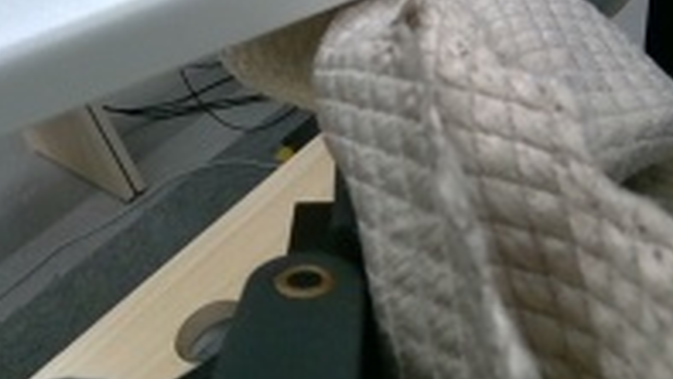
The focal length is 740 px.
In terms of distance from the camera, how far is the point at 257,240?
0.538 metres

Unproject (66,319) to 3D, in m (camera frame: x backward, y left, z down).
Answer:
(-1.600, 0.555, 0.264)

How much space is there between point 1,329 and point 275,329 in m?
1.740

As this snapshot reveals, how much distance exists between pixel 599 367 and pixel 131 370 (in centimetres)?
45.0

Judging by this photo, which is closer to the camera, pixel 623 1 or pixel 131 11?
pixel 131 11

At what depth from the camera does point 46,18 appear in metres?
0.069

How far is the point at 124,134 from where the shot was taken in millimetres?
2148

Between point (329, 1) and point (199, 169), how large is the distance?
6.048 ft

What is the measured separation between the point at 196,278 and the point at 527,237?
1.571ft

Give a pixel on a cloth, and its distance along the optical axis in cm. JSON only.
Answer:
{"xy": [507, 196], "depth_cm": 6.7}

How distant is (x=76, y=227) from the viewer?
1.863 metres

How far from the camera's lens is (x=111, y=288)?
1631 mm

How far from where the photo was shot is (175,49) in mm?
74

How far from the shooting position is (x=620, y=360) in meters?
0.062

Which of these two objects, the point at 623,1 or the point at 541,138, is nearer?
the point at 541,138

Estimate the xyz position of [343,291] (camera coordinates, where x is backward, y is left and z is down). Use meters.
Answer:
(-0.076, -0.001, 0.010)

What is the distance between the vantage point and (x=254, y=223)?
21.90 inches

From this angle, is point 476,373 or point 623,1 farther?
point 623,1
